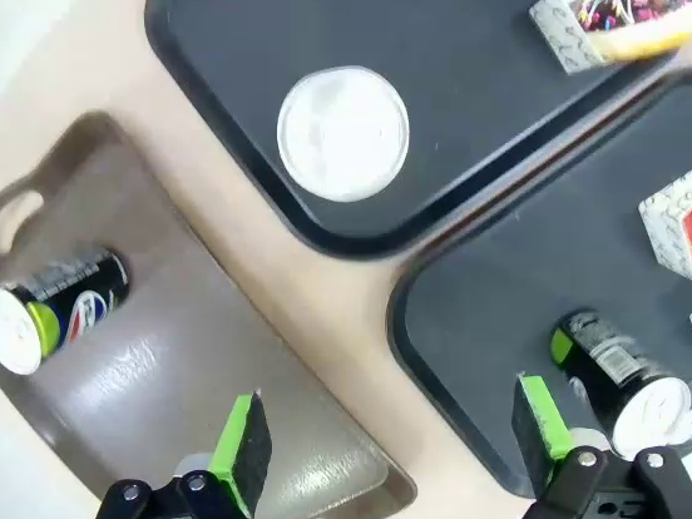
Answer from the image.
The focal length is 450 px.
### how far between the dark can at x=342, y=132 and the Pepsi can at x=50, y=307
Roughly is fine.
21 centimeters.

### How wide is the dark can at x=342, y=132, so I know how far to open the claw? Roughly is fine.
9 centimeters.

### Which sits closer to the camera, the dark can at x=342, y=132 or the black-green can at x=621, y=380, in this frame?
The black-green can.

